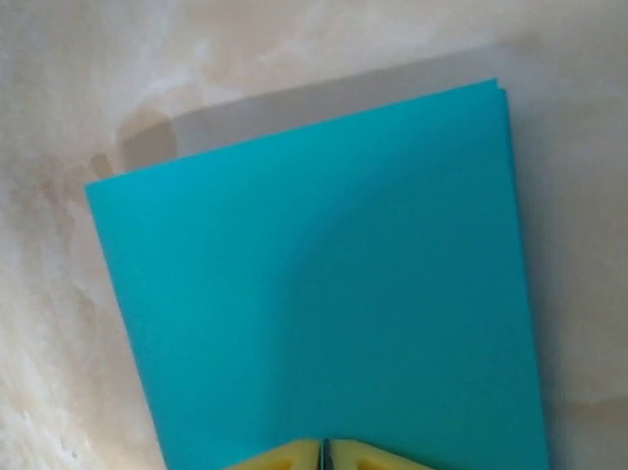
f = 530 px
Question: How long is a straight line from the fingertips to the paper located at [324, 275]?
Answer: About 34 millimeters.

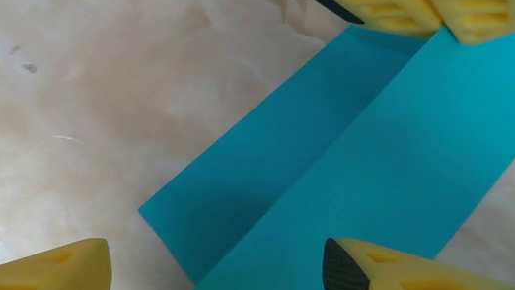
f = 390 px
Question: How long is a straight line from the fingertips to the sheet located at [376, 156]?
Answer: About 57 millimeters.

